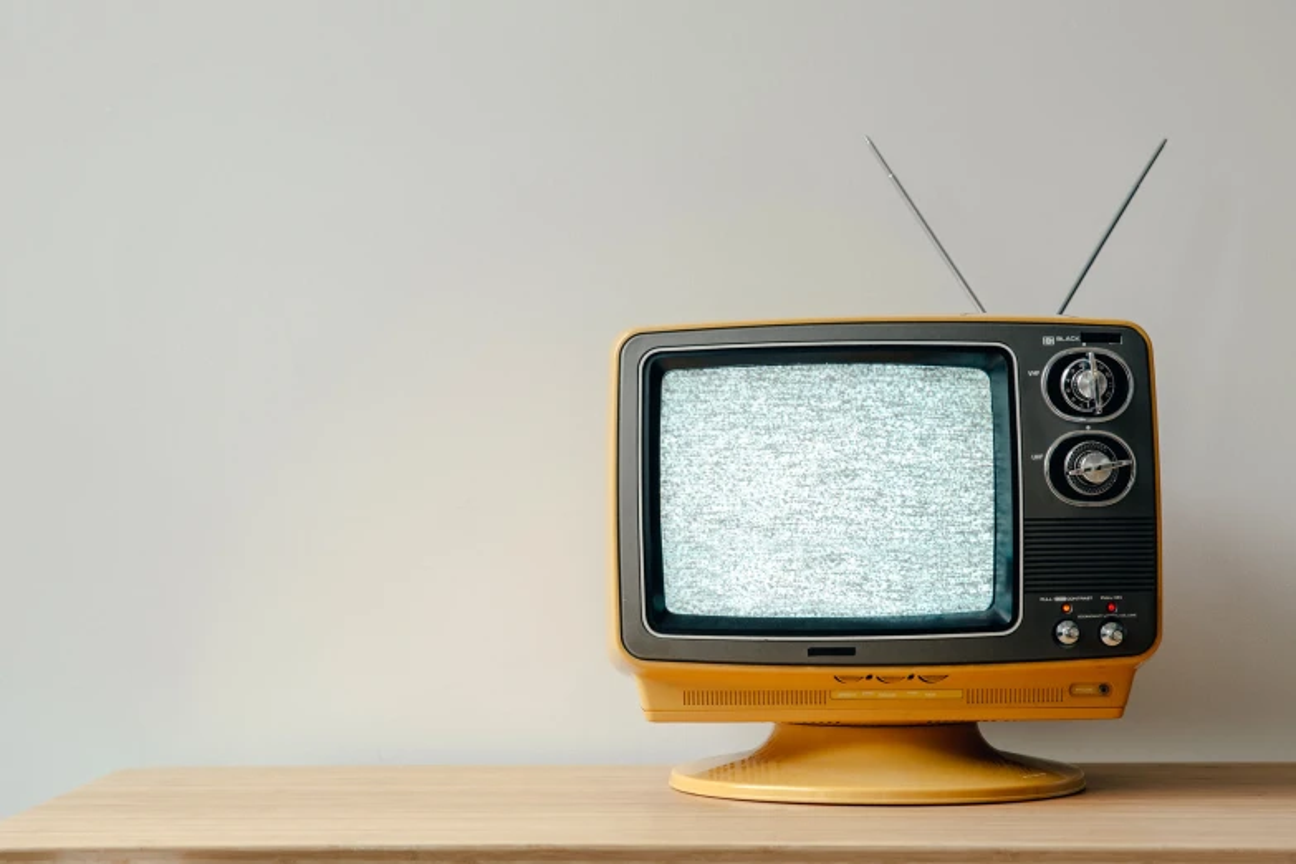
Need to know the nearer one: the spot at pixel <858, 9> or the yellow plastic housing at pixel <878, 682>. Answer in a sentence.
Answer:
Of the spot at pixel <858, 9> and the yellow plastic housing at pixel <878, 682>, nearest the camera position is the yellow plastic housing at pixel <878, 682>.
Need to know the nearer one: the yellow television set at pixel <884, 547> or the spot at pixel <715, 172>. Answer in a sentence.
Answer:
Of the yellow television set at pixel <884, 547> and the spot at pixel <715, 172>, nearest the camera position is the yellow television set at pixel <884, 547>.
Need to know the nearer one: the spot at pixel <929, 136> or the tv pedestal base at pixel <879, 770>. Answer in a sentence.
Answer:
Of the spot at pixel <929, 136> and the tv pedestal base at pixel <879, 770>, nearest the camera position is the tv pedestal base at pixel <879, 770>.
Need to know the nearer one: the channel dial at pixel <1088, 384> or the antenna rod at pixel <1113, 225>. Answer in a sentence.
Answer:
Of the channel dial at pixel <1088, 384> and the antenna rod at pixel <1113, 225>, nearest the camera position is the channel dial.
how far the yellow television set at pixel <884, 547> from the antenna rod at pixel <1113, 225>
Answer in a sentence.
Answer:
The Euclidean distance from the yellow television set at pixel <884, 547> to the antenna rod at pixel <1113, 225> measures 394mm.
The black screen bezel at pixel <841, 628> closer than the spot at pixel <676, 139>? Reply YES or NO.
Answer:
YES.
